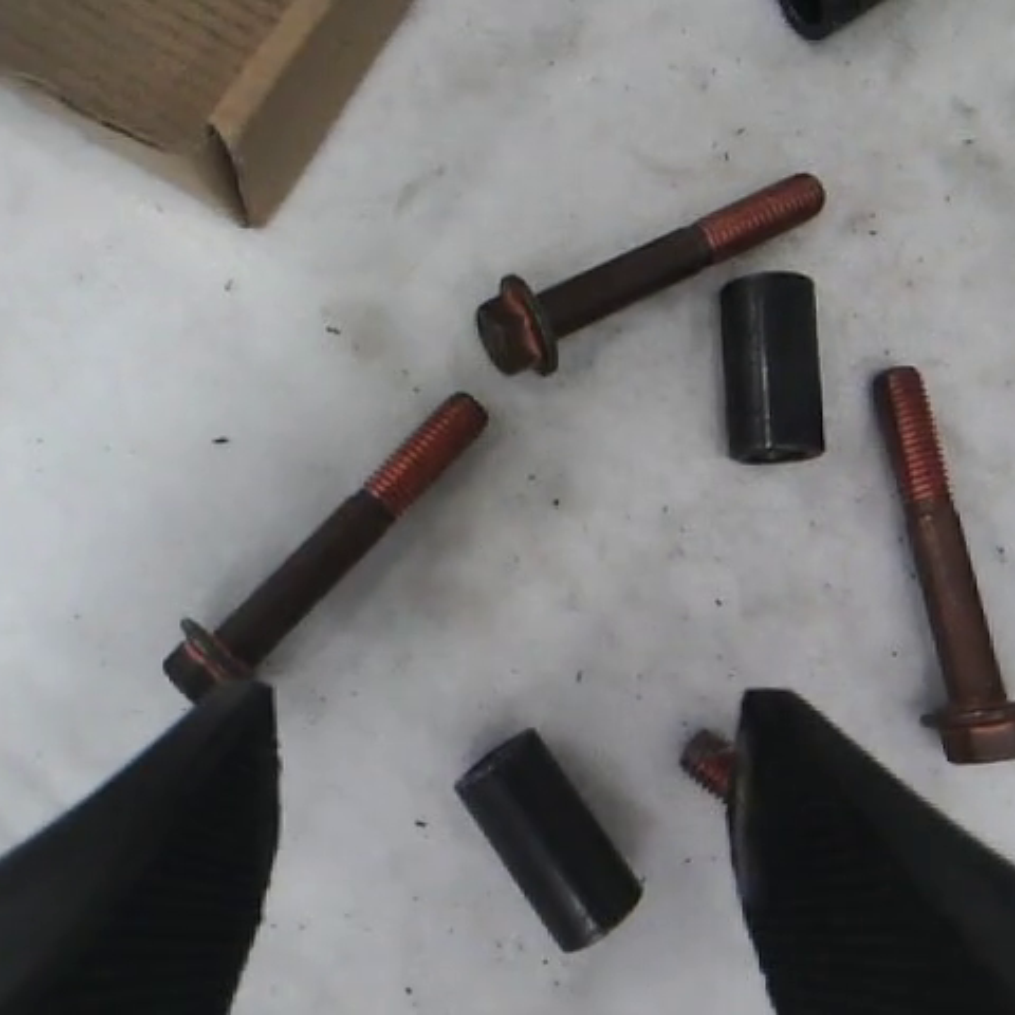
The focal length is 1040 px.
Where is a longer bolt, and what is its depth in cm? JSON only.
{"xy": [229, 654], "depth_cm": 18.1}
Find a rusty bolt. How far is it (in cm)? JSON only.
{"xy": [709, 755], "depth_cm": 18.7}
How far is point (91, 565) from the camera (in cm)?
19.6
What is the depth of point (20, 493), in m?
0.197
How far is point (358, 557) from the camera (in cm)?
19.1
